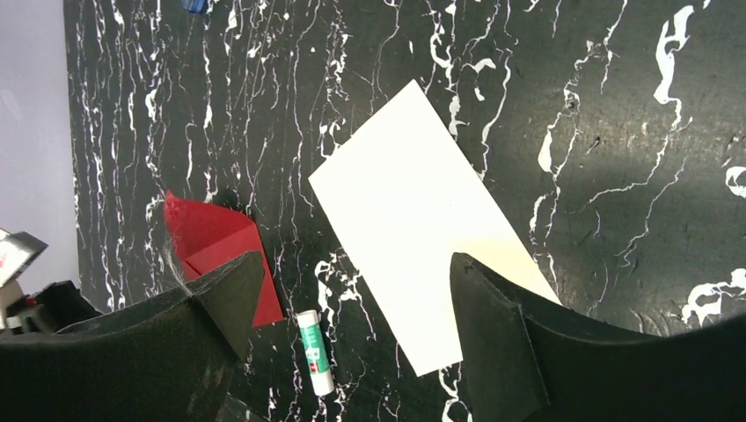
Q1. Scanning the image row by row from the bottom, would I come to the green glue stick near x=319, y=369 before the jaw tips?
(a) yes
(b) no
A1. (a)

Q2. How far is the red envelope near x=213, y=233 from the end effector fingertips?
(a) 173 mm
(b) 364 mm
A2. (b)

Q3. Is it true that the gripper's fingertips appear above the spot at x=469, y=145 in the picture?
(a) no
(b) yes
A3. (a)

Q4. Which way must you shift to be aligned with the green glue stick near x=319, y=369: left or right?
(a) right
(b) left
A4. (b)

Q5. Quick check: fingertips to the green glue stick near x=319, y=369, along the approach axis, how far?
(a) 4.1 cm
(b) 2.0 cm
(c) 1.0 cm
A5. (a)

